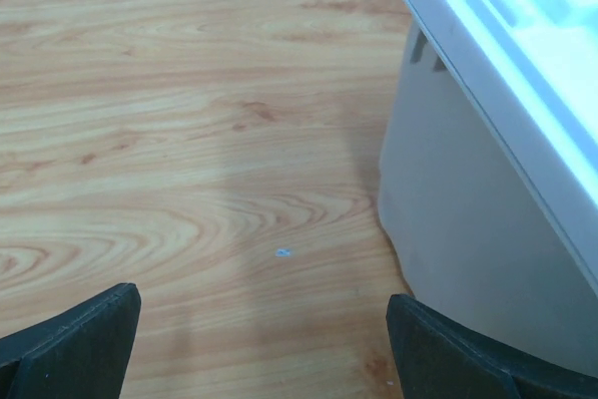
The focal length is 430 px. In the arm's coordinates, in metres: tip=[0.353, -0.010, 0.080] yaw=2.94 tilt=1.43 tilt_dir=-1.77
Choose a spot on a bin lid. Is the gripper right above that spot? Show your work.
Bin lid: at (589, 160)
Spot straight below the gripper: (267, 358)
Offset right in the image: about 0.070 m
Offset up in the image: about 0.000 m
Image right, in the arm's axes = (cos(yaw), sin(yaw)) = (cos(2.94), sin(2.94)) = (-0.980, 0.200)
Image up, in the arm's axes = (-sin(yaw), cos(yaw)) = (-0.200, -0.980)
Move = offset right * image right + offset up * image up = 0.070 * (-0.980, 0.200) + 0.000 * (-0.200, -0.980) = (-0.069, 0.014) m
Goal = tip + move = (0.353, -0.010) + (-0.069, 0.014) = (0.284, 0.004) m
Length of the move = sqrt((-0.069)^2 + 0.014^2) = 0.070 m
Lined up (within 0.02 m)? 0.070 >= 0.02, so no
